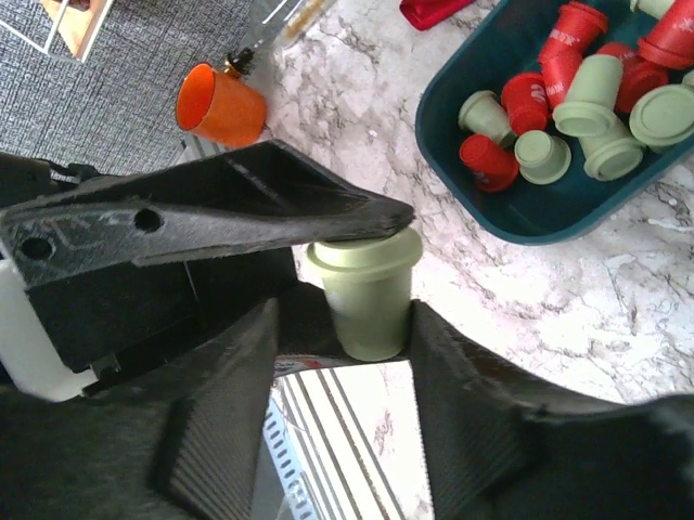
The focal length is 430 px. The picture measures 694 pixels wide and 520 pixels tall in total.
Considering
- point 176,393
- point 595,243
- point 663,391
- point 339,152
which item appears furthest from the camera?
point 339,152

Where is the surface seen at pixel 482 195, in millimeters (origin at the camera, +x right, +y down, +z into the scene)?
(106, -53, 340)

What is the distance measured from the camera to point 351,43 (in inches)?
18.84

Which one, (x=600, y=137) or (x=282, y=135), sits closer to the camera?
(x=600, y=137)

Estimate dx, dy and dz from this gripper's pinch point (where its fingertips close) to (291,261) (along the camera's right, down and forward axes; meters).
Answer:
(-0.022, -0.018, 0.052)

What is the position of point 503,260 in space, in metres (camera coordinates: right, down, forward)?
(0.124, -0.001, 0.342)

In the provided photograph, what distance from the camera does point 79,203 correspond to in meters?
0.127

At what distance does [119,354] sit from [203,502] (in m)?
0.111

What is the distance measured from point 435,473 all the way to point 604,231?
261 mm

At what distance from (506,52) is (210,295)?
0.969 feet

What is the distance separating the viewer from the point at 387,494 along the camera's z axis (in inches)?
15.05

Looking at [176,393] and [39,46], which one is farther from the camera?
[39,46]

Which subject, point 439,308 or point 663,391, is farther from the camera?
point 439,308

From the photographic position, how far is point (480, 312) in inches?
13.70

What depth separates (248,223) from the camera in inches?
5.05

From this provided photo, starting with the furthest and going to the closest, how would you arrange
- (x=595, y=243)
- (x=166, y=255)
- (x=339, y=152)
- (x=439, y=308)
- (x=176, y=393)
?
(x=339, y=152) → (x=439, y=308) → (x=595, y=243) → (x=166, y=255) → (x=176, y=393)

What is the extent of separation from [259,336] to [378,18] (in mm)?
443

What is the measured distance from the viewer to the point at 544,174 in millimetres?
310

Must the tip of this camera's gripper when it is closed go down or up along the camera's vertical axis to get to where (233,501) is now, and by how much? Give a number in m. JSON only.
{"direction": "down", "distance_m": 0.036}

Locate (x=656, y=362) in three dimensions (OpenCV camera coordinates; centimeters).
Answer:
(19.8, 6.4, 27.1)

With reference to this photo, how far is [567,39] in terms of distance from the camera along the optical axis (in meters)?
0.300

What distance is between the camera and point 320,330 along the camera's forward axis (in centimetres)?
16.0

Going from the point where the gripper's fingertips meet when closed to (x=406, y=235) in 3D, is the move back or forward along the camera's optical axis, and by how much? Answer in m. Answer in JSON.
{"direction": "back", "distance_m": 0.023}

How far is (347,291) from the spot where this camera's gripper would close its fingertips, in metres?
0.023

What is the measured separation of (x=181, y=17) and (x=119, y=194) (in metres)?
0.546

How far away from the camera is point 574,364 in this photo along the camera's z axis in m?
0.300

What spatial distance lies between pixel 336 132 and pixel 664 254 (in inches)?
12.99
